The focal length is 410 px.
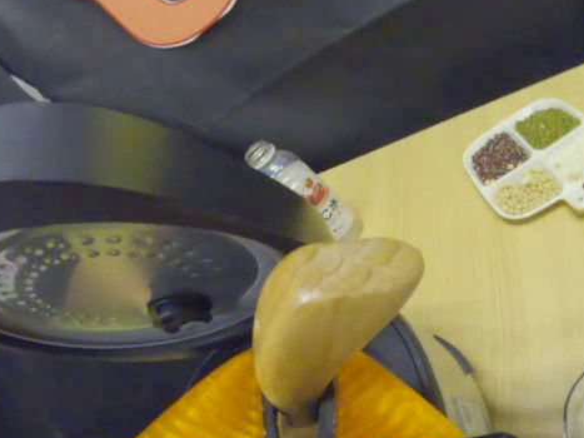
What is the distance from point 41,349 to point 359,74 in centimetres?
61.3

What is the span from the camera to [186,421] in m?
0.092

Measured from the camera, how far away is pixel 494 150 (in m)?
0.453

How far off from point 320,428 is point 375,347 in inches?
5.67

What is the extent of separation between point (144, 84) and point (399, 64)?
47.7 cm

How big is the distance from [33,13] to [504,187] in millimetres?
912

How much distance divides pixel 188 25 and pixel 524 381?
0.735m

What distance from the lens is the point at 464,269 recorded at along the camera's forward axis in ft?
1.296

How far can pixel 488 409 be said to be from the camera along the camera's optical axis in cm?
27.5

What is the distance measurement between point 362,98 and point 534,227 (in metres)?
0.402

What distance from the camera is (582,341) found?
257 mm

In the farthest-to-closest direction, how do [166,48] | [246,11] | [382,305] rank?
[166,48], [246,11], [382,305]

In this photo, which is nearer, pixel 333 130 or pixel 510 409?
pixel 510 409

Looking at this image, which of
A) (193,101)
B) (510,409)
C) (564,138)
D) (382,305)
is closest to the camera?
(382,305)

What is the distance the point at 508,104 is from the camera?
49.5 cm

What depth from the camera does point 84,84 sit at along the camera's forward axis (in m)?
0.715

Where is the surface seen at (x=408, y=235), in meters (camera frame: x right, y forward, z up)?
(0.143, 0.481, -0.025)

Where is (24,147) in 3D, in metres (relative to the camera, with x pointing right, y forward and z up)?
(-0.071, 0.087, 0.020)

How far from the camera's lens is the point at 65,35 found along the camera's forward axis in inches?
24.96

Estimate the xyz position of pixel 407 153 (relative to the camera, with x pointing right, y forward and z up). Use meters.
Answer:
(0.177, 0.590, 0.112)

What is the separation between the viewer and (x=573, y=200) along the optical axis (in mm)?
328

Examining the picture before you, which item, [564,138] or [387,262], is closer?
[387,262]
